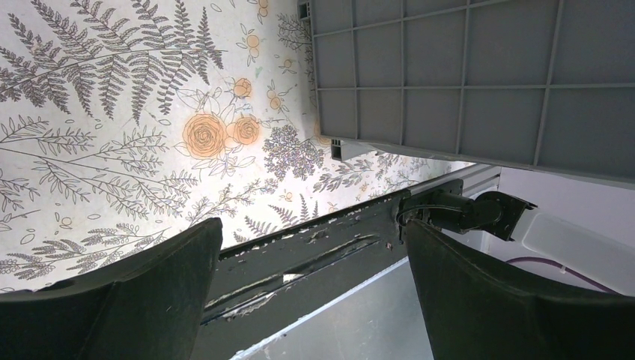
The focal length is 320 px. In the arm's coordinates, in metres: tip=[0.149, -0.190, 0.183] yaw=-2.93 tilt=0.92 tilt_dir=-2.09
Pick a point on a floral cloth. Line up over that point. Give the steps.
Floral cloth: pixel (159, 134)
Where the gripper would land: (181, 169)
Error right in the picture ~ -0.014 m
Error up in the picture ~ 0.031 m
Picture right, in the arm's axes = (cos(yaw), sin(yaw)) = (cos(-2.93), sin(-2.93)) = (-0.978, -0.210)
Picture up, in the arm's axes = (-sin(yaw), cos(yaw)) = (0.210, -0.978)
Move = error right * picture right + error up * picture up = -0.014 * (-0.978, -0.210) + 0.031 * (0.210, -0.978) = (0.020, -0.027) m
Target = tip + move = (0.149, -0.190) + (0.020, -0.027) = (0.169, -0.217) m
Length of the move = sqrt(0.020**2 + (-0.027)**2) = 0.034 m
Lined up before the move (within 0.02 m)? 0.034 >= 0.02, so no
